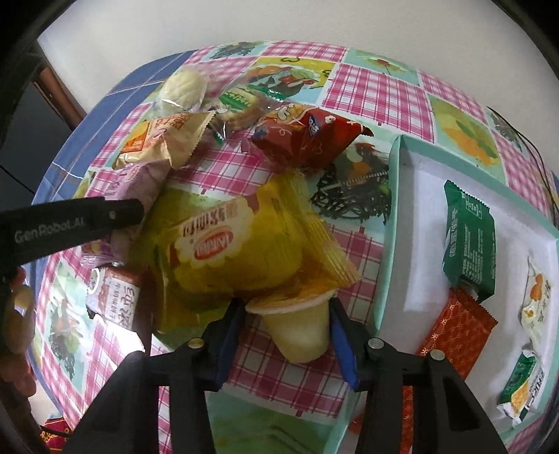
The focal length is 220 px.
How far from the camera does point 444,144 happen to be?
0.16m

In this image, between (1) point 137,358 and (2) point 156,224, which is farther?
(2) point 156,224

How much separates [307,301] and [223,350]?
0.04 metres

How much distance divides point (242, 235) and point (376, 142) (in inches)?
5.90

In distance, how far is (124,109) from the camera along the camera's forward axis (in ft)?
0.79

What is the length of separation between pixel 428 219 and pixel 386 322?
0.08 m

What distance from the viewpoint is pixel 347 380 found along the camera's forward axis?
2.80 inches

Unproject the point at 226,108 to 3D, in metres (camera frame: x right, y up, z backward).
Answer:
(-0.053, 0.127, -0.164)

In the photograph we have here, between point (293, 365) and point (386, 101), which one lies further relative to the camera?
point (386, 101)

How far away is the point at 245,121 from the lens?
0.557 ft

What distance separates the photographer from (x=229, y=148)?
0.17m

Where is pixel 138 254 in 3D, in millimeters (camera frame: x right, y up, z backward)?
(-118, -7, -147)

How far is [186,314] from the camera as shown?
12.1cm

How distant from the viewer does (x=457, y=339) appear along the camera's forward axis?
9.5 cm

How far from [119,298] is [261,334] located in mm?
99

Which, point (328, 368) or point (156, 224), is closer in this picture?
point (328, 368)

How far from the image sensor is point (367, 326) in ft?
0.38
